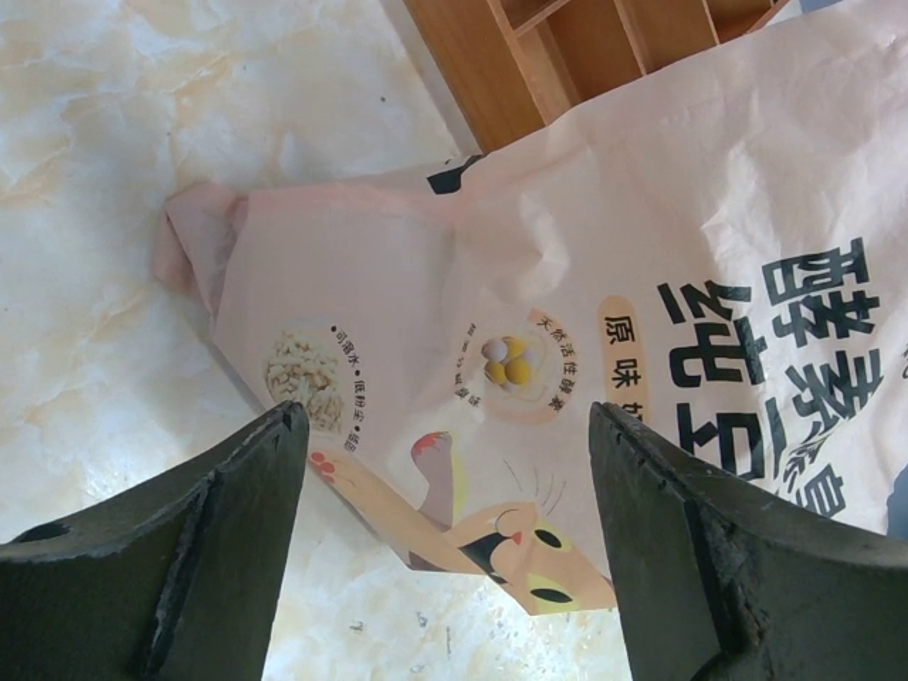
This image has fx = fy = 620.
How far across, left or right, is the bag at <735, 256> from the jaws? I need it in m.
Approximately 0.074 meters to the right.

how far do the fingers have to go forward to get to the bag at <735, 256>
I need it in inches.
1.5 inches more.

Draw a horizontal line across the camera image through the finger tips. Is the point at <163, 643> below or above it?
In the camera image, the point at <163, 643> is below the finger tips.

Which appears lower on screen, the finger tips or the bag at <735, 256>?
The finger tips are lower in the frame.

